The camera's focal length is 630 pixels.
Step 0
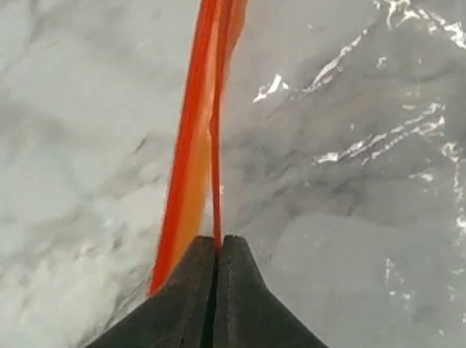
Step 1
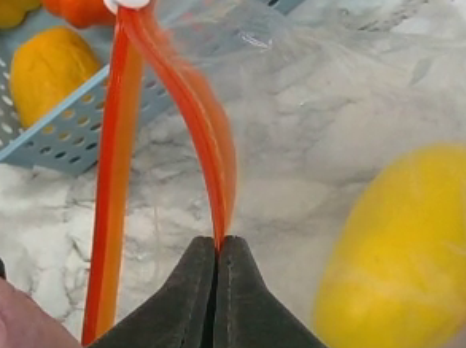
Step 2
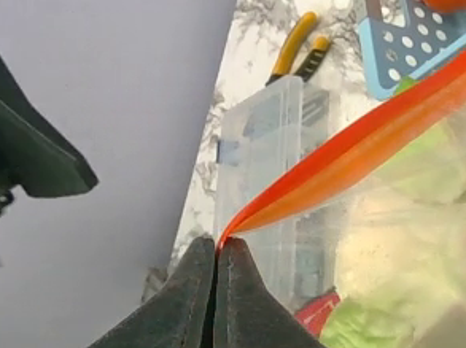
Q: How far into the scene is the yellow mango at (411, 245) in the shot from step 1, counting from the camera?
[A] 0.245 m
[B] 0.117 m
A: A
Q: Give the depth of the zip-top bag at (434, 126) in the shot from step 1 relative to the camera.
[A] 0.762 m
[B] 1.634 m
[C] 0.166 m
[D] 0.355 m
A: D
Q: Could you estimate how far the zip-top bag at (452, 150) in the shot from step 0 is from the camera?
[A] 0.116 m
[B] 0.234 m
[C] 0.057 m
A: B
